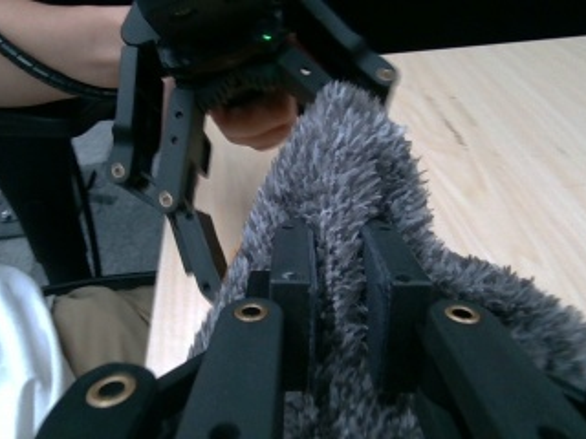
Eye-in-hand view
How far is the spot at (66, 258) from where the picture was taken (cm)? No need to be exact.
Maybe 51 centimetres.
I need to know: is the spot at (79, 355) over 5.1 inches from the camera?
Yes
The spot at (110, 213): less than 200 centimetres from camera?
Yes
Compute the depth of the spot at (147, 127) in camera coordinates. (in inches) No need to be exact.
Looks like 6 inches.
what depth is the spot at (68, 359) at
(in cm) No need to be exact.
I'd say 31 centimetres.
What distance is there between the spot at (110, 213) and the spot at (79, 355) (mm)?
Around 1108 millimetres, point to point.
